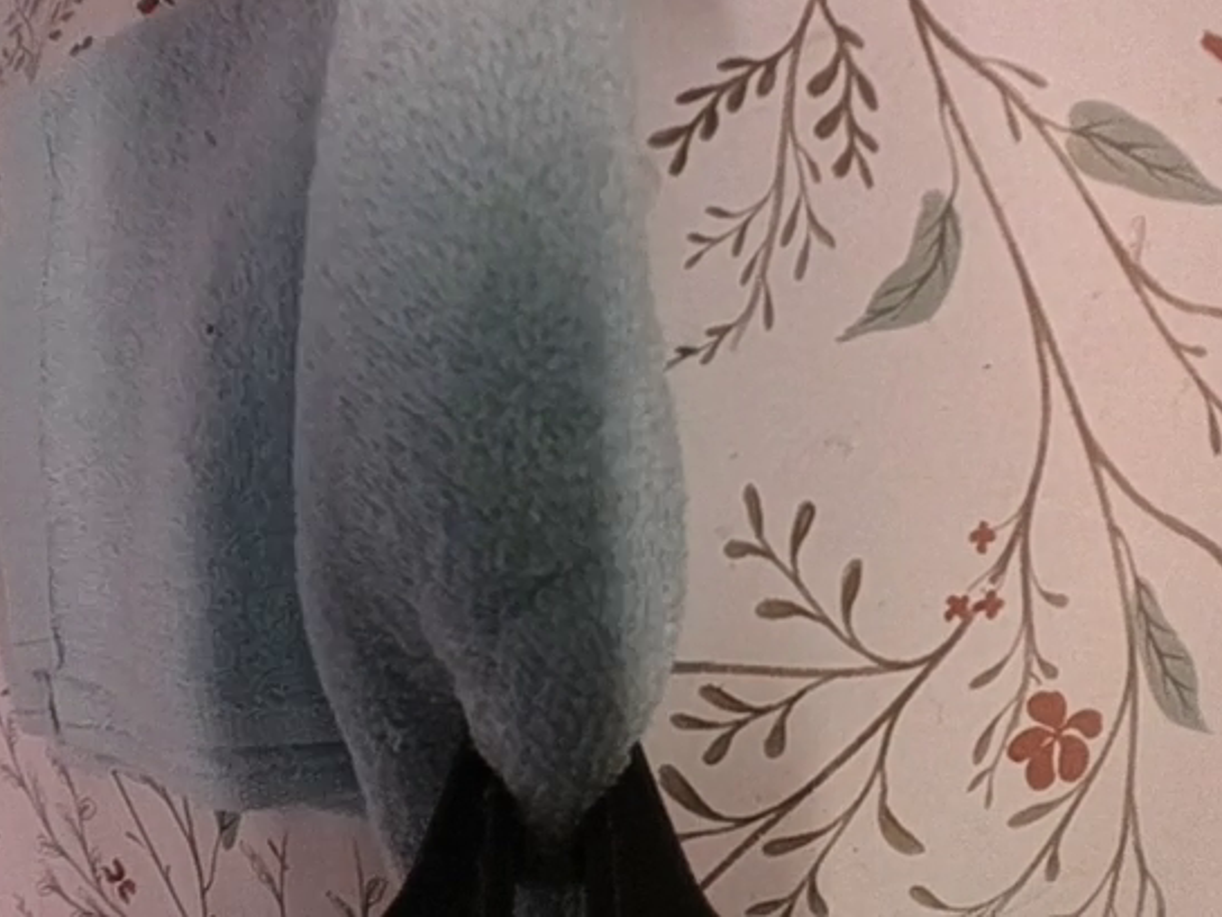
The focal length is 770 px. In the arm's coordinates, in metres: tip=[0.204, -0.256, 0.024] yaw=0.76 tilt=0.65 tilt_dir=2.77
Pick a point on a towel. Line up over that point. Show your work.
Towel: at (147, 214)
Going straight down, the gripper lands at: (550, 754)
Error right in the picture ≈ -0.089 m
Error up in the picture ≈ 0.088 m
Picture right, in the arm's axes = (cos(yaw), sin(yaw)) = (cos(0.76), sin(0.76)) = (0.725, 0.689)
Picture up, in the arm's axes = (-sin(yaw), cos(yaw)) = (-0.689, 0.725)
Move = error right × picture right + error up × picture up = -0.089 × (0.725, 0.689) + 0.088 × (-0.689, 0.725) = (-0.125, 0.002) m
Target = tip + move = (0.204, -0.256) + (-0.125, 0.002) = (0.079, -0.254) m
Distance to move = √((-0.125)² + 0.002²) = 0.125 m
Lined up before moving (within 0.02 m)? 0.125 ≥ 0.02, so no
